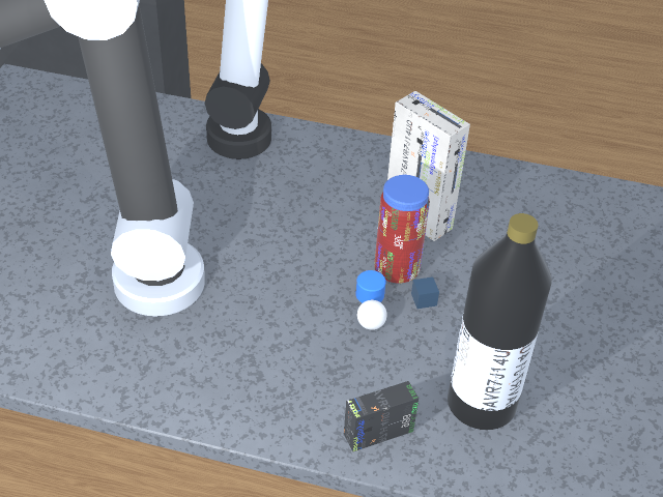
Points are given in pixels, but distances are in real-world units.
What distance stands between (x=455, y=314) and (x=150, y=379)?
41.8cm

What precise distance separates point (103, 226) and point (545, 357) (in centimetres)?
65.6

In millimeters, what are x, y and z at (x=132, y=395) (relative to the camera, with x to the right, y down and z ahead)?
(-251, 184, 1294)

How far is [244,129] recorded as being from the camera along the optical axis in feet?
5.28

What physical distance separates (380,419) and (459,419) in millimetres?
120

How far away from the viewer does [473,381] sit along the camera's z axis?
1.22 meters

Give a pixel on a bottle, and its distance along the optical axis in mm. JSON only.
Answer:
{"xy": [499, 327], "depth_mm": 1143}

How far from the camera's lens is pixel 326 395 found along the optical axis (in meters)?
1.31

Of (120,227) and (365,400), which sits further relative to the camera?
(120,227)

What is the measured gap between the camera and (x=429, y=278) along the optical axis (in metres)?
1.42

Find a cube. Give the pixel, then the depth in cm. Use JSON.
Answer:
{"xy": [425, 292], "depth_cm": 139.8}

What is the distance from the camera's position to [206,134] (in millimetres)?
1641

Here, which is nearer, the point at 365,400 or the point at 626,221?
the point at 365,400

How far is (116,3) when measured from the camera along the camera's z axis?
105.6cm

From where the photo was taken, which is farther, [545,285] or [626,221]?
[626,221]

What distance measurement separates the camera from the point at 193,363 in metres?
1.33

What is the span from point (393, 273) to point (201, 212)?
311mm

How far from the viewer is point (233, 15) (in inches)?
57.52

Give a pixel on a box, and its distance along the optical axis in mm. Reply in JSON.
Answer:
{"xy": [430, 155], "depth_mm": 1420}

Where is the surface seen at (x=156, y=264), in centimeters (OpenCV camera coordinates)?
(-22.5, 2.1, 132.7)
